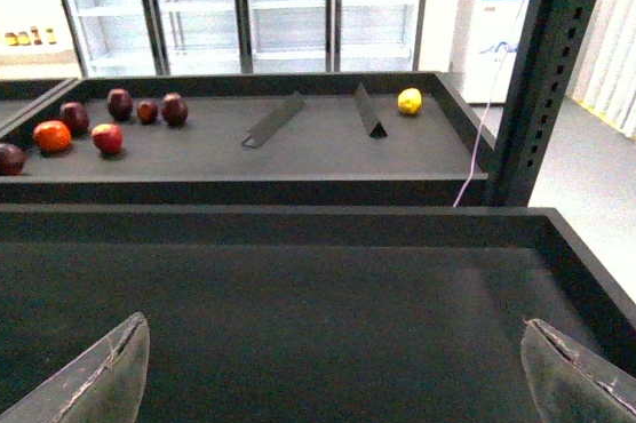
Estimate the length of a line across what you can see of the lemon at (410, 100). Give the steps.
Real span ≈ 8.1 cm
Edge pixels: (410, 87), (410, 116)
Apparent span = 116 - 87 = 29 px
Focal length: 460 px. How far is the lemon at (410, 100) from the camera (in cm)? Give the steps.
Distance = focal length * real span / apparent span = 460 * 8.1 / 29 = 128.5 cm
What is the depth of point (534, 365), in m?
0.096
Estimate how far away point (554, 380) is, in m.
0.089
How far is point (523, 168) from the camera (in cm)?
71.1
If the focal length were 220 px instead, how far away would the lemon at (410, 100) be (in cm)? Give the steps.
Distance = focal length * real span / apparent span = 220 * 8.1 / 29 = 61.4 cm
